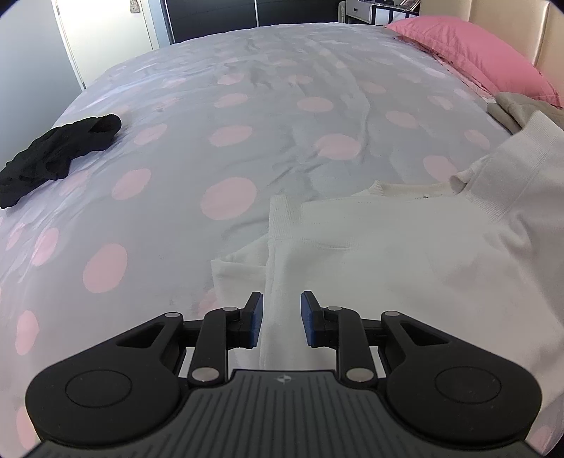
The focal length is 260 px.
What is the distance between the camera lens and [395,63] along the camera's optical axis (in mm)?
635

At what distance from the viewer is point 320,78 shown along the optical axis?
53.9 centimetres

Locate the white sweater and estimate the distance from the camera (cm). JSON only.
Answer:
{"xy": [405, 254], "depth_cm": 23.8}

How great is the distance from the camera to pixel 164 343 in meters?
0.072

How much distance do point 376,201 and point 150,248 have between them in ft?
0.866

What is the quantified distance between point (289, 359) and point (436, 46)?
1.117 m

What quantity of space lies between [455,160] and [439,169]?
0.058m

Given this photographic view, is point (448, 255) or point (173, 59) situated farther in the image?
point (173, 59)

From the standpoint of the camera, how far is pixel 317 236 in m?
0.252

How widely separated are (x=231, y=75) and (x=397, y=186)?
52.3 centimetres

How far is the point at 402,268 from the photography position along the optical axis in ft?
0.749

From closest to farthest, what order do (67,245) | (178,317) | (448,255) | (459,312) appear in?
(178,317), (459,312), (448,255), (67,245)

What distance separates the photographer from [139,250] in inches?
10.91

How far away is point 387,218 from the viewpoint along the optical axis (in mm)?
267

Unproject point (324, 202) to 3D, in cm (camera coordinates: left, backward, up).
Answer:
(-4.5, -28.5, 3.7)

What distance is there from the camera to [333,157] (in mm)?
357

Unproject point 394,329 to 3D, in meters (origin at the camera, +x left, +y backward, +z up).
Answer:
(-0.039, -0.082, -0.033)

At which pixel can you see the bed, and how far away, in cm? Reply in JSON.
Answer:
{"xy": [247, 116], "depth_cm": 43.7}

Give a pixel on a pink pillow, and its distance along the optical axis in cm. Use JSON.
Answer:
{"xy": [476, 59], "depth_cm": 54.4}

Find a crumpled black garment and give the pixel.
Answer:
[56, 155]

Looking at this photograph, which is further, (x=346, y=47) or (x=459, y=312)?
(x=346, y=47)
